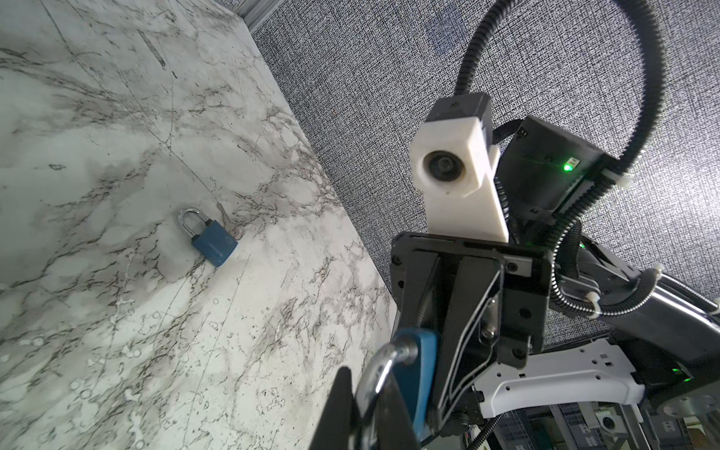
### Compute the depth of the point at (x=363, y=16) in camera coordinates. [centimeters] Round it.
The camera is 59 cm from the point at (x=363, y=16).

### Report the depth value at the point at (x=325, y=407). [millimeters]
I'd estimate 73 mm.

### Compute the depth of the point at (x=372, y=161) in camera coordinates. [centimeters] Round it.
About 66 cm from the camera.

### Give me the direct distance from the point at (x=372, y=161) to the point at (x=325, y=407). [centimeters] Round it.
About 62 cm.

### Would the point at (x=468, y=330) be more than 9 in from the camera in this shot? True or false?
False

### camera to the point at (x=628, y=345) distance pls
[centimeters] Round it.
Roughly 35 cm.

